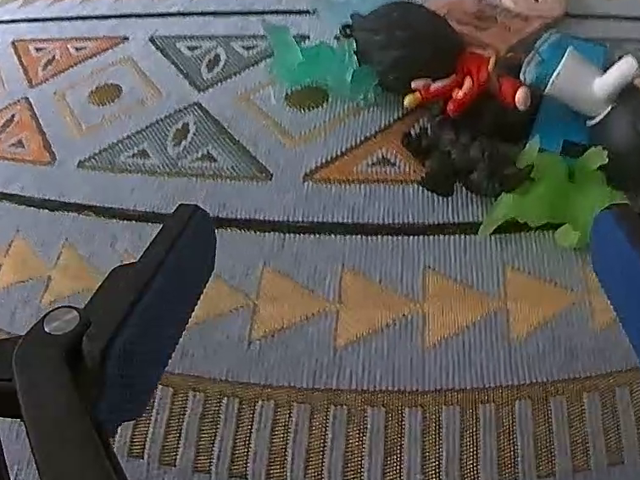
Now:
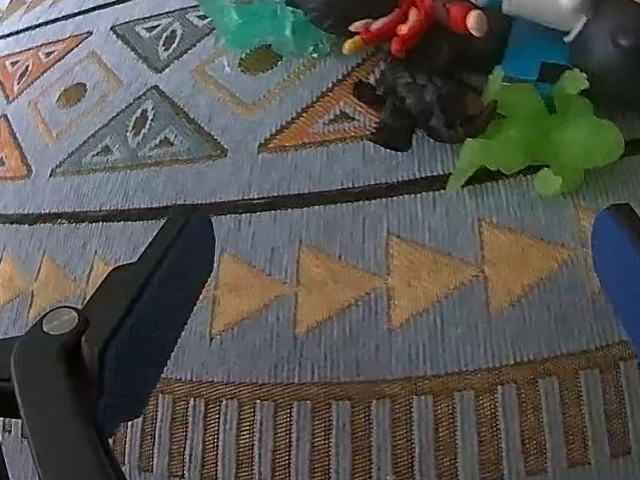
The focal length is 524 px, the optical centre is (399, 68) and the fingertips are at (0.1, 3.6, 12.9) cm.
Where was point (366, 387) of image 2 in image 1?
[399, 397]
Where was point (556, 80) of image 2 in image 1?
[579, 155]
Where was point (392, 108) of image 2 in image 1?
[439, 160]
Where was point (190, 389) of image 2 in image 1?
[224, 389]
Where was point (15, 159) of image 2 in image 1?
[37, 144]
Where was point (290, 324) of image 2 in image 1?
[330, 336]
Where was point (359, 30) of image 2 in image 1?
[420, 88]
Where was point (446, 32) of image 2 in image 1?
[492, 102]
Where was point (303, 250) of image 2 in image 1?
[346, 273]
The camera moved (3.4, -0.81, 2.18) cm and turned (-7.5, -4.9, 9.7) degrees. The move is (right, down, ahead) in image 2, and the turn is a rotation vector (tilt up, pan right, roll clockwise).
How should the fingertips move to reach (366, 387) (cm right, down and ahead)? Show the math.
In image 1: (399, 397)
Lens distortion: too large to triangulate
Depth by eye ≈ 11.5 cm
Right of the camera ≈ -0.8 cm
Down from the camera ≈ 8.1 cm
From the fingertips = (right, down, depth) - fingertips = (-0.8, 8.1, 11.5) - (0.1, 3.6, 12.9) = (-0.9, 4.5, -1.4) cm
Would closing now pinch that exact spot? no
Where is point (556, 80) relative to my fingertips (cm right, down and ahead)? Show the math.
In image 1: (579, 155)
Lens distortion: small
Without the rotation = (579, 155) rotated by (7.5, 4.9, -9.7) degrees = (635, 52)
Parallax in x = 635 - 556 = 79 px
Pixels from centre = 635 - 399 = 236 px
Depth = (focal length · move right - pixels from centre · move ahead) / parallax = (524 · 3.4 - 236 · 2.18) / 79 = (1781.6 - 514.48) / 79 = 1267.12 / 79 = 16.0 cm
Right of the camera ≈ 5.0 cm
Down from the camera ≈ 0.4 cm
From the fingertips = (right, down, depth) - fingertips = (5.0, 0.4, 16.0) - (0.1, 3.6, 12.9) = (4.9, -3.2, 3.1) cm
Would closing now pinch that exact spot? no
